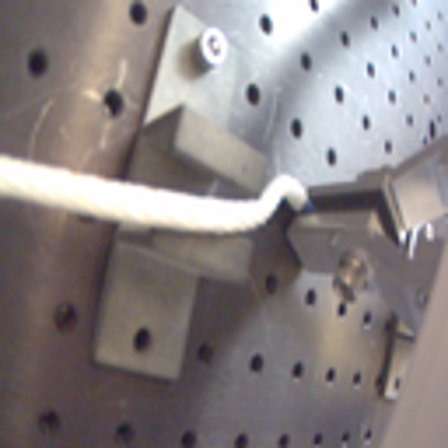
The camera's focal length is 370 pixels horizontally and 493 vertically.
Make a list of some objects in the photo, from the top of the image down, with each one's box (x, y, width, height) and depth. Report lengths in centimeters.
1. silver screw: [196, 28, 32, 42], 11.8 cm
2. gray metal bracket: [94, 105, 172, 273], 10.8 cm
3. gray metal bracket: [378, 318, 38, 84], 20.1 cm

